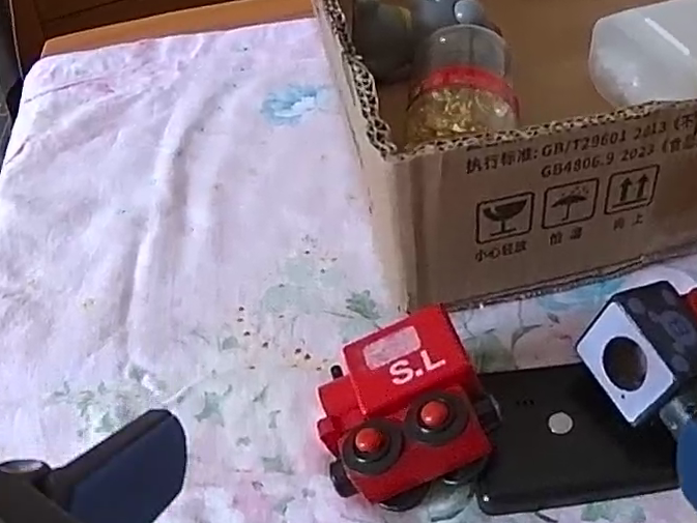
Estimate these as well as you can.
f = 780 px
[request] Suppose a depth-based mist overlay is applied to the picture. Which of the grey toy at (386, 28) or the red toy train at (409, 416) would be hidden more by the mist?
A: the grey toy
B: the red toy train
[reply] A
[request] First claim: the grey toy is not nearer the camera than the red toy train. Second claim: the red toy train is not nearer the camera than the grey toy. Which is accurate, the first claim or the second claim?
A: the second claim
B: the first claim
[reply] B
